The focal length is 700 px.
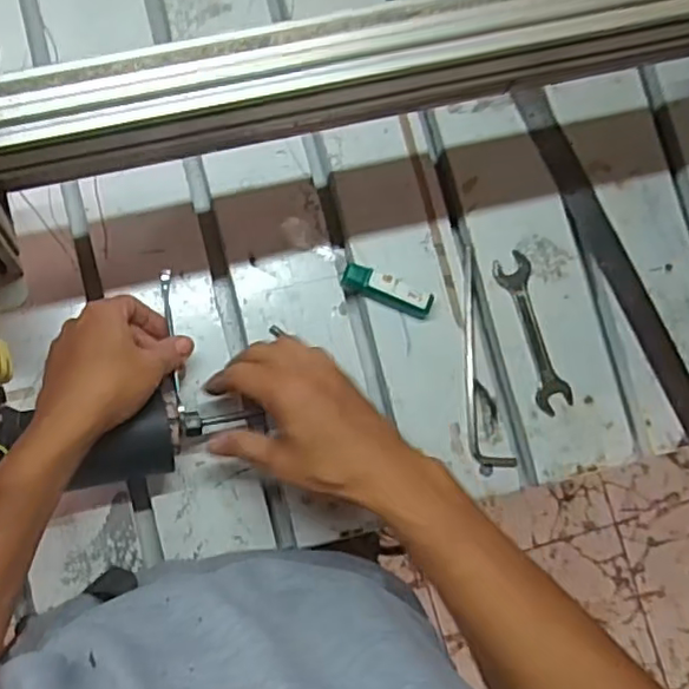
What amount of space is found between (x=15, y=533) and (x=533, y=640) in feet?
0.955

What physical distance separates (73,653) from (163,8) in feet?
1.674

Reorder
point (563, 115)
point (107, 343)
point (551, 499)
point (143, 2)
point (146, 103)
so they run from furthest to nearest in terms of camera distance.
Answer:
1. point (551, 499)
2. point (563, 115)
3. point (143, 2)
4. point (107, 343)
5. point (146, 103)

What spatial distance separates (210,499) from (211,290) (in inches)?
6.62

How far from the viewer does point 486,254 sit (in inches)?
24.88

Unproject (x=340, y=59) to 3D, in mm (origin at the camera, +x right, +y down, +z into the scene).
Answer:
(-6, -153, 391)

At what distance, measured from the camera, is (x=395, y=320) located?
0.601 meters

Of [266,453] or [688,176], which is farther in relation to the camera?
[688,176]

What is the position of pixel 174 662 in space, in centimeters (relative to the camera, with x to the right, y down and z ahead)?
(-8.4, 15.6, 33.1)

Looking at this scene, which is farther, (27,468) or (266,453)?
(266,453)

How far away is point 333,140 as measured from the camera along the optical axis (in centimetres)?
61.4

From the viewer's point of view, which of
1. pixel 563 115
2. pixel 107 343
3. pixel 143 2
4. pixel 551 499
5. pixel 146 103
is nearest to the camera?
pixel 146 103

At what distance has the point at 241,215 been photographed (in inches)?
23.18

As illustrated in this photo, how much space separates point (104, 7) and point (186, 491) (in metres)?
0.411

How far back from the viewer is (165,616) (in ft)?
1.236

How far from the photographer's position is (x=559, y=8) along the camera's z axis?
1.399ft

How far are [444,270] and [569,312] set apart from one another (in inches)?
4.42

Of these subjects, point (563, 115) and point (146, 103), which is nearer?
point (146, 103)

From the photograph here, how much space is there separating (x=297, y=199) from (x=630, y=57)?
24.8cm

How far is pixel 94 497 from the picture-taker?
51.7cm

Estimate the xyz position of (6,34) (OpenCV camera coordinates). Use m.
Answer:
(-0.281, -0.258, 0.551)

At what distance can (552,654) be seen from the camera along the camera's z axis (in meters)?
0.402

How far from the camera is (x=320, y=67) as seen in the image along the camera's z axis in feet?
1.279
